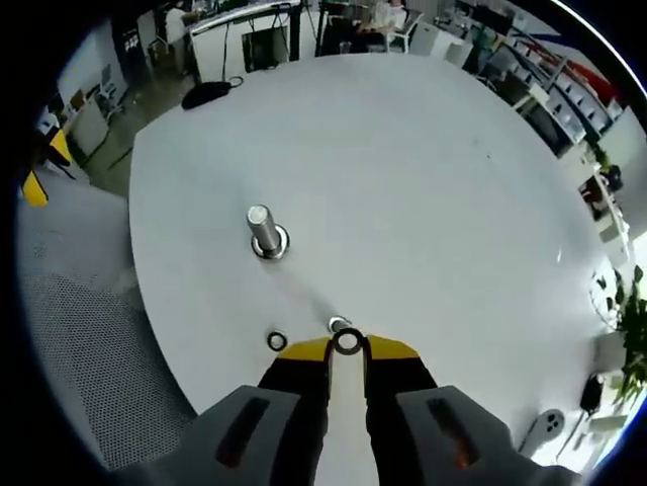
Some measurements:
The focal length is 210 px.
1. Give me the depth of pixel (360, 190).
Close to 24.6 centimeters.
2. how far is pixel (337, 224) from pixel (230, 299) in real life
Looks like 13.3 centimeters.
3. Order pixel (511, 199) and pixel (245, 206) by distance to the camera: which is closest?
Pretty sure it's pixel (245, 206).
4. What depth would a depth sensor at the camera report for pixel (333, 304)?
Roughly 19.4 centimeters.
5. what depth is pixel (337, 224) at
It's 22.6 centimeters away.
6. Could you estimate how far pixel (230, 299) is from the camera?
Maybe 18.3 centimeters.
